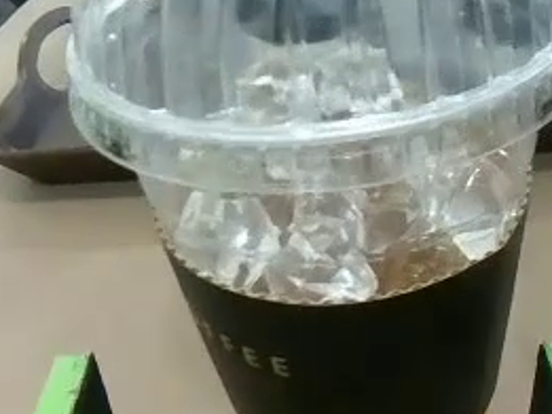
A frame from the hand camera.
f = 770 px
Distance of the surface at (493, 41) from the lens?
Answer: Around 10.0cm.
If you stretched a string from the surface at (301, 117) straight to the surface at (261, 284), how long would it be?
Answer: Around 3.8cm.
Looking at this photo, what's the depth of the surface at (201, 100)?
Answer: Around 10.3cm.
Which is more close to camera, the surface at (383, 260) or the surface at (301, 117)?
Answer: The surface at (301, 117).
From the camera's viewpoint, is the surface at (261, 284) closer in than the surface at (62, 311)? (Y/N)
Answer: Y.
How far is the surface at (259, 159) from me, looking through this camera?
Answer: Around 9.9cm.
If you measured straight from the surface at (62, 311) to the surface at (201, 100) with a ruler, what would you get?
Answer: Around 22.0cm.
